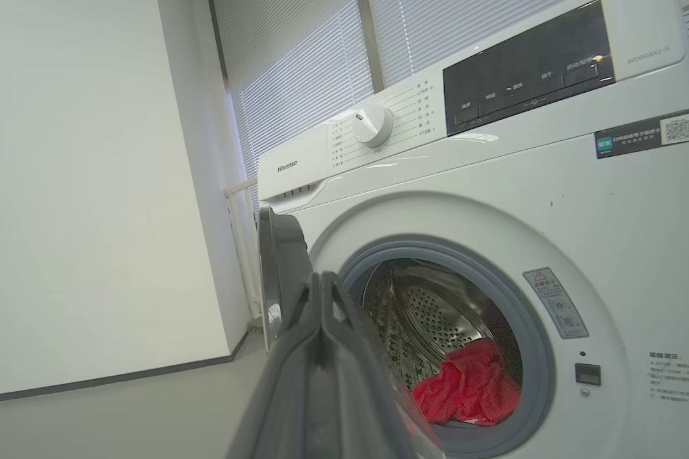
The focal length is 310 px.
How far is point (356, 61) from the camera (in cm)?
123.6
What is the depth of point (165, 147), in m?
1.512
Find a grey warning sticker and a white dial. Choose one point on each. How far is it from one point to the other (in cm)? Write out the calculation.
Grey warning sticker: at (555, 302), depth ≈ 31.5 cm
White dial: at (372, 125), depth ≈ 42.1 cm
Difference across the image ≈ 27.4 cm
Depth difference = 42.1 - 31.5 = 10.6 cm
Distance = √(difference across the image² + depth difference²) = √(27.4² + 10.6²) = 29.4 cm
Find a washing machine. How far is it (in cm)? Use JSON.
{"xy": [605, 212], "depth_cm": 26.5}
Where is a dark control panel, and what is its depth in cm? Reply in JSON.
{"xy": [525, 70], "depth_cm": 30.3}
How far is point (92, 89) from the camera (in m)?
1.421
